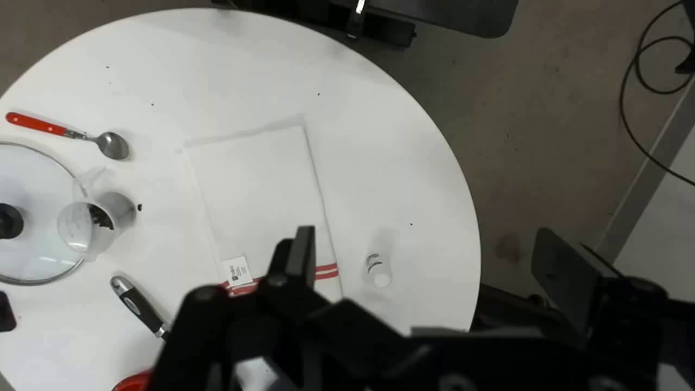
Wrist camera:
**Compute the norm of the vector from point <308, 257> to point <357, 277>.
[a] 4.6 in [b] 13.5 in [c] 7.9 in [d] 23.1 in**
[d] 23.1 in

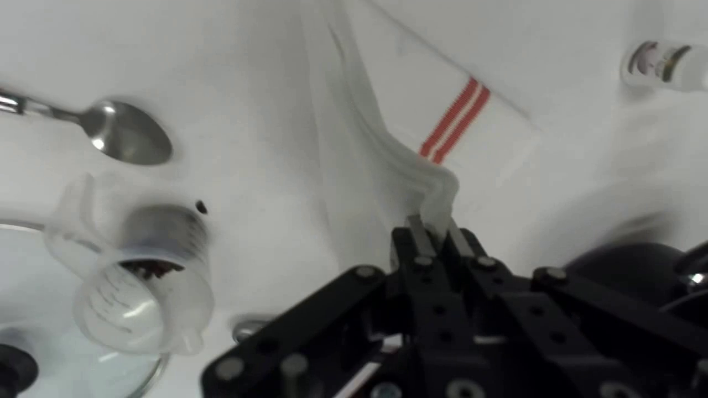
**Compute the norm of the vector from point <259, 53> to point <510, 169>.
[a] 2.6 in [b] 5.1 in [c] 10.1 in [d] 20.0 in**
[c] 10.1 in

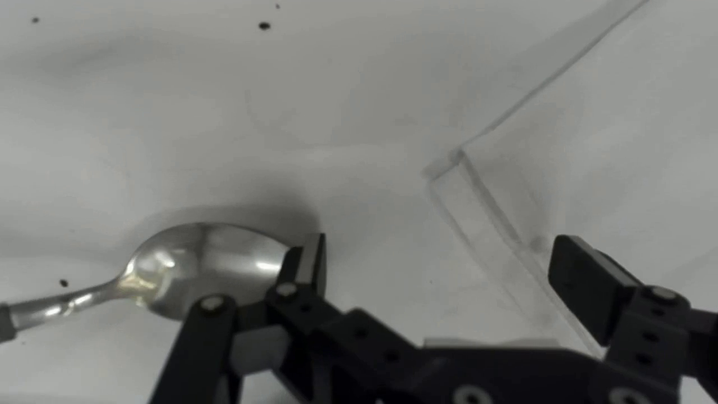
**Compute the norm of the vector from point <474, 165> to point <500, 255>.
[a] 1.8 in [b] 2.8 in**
[a] 1.8 in

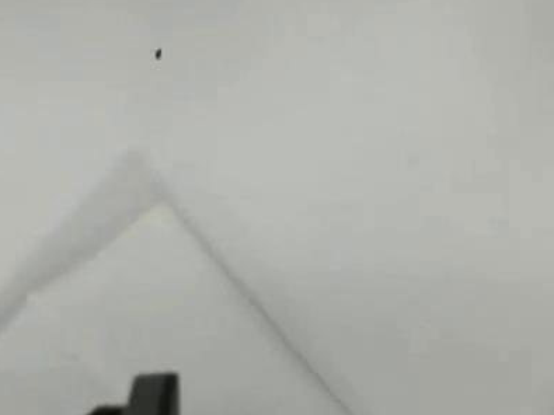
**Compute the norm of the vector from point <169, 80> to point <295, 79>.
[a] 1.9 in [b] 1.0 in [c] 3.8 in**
[a] 1.9 in

